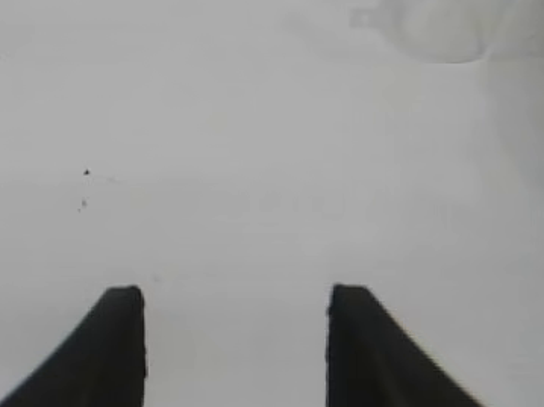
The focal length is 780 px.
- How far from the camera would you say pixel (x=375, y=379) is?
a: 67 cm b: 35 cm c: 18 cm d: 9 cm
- d: 9 cm
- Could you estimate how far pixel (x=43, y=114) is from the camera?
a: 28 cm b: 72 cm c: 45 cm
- c: 45 cm
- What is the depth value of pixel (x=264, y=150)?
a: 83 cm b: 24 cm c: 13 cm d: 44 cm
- d: 44 cm
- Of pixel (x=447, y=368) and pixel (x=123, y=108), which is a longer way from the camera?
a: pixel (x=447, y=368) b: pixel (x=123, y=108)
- b: pixel (x=123, y=108)
